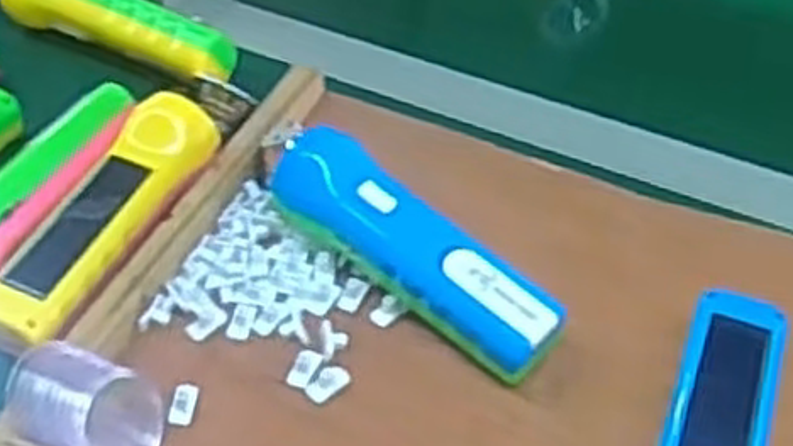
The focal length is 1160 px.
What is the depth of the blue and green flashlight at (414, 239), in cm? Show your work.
Edges: (278, 143), (546, 353)
Physical size ≈ 16.7 cm
Apparent size = sqrt((546 - 278)^2 + (353 - 143)^2) = 340 px
Depth = focal length * physical size / apparent size = 1160 * 16.7 / 340 = 57.0 cm
